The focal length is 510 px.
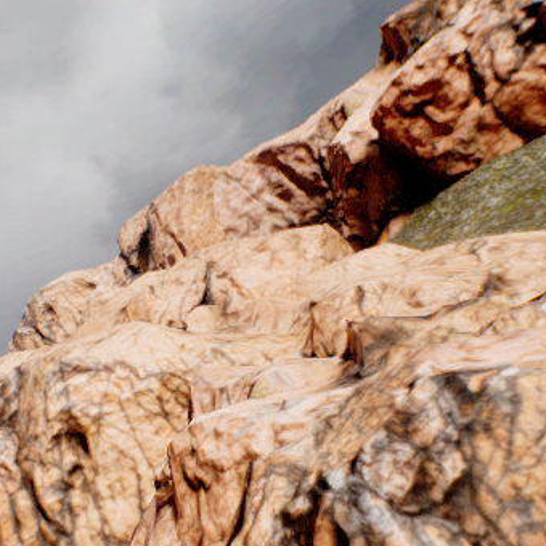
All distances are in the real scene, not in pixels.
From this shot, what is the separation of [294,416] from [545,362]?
5.57m

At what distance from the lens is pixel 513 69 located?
43.7 m

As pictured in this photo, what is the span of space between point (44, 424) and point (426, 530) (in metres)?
23.3

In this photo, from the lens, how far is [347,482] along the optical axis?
9467mm

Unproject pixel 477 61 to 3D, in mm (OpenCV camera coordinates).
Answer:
(16055, -16633, 45675)

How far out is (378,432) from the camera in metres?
9.98

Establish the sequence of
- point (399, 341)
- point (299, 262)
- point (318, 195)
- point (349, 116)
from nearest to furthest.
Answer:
1. point (399, 341)
2. point (299, 262)
3. point (349, 116)
4. point (318, 195)

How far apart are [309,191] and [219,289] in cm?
3219

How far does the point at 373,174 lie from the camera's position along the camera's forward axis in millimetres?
56512

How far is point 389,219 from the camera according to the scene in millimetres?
54296

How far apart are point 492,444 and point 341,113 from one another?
63623 millimetres

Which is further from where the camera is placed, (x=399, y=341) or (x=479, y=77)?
(x=479, y=77)

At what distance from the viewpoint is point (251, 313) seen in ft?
131

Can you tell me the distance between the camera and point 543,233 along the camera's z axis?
2761 centimetres

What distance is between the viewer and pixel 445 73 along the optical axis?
157 ft

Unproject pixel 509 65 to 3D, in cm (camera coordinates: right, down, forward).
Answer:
(1773, -1557, 4374)

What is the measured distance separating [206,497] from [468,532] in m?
6.70

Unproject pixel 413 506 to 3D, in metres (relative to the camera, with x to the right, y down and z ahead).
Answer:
(2.40, 4.09, 8.92)

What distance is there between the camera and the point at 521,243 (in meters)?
25.9

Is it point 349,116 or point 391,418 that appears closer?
point 391,418

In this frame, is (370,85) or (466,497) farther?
(370,85)

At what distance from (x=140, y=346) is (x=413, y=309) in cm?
1511

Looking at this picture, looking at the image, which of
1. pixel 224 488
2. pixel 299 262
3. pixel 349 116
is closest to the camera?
pixel 224 488
